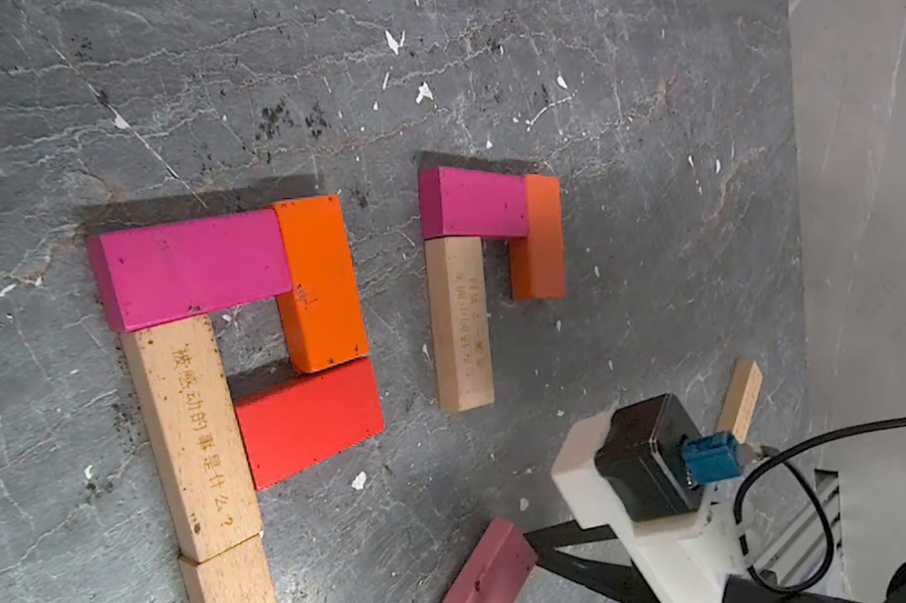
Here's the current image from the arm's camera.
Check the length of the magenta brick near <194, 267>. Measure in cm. 6.0
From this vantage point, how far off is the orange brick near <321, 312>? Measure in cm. 24.8
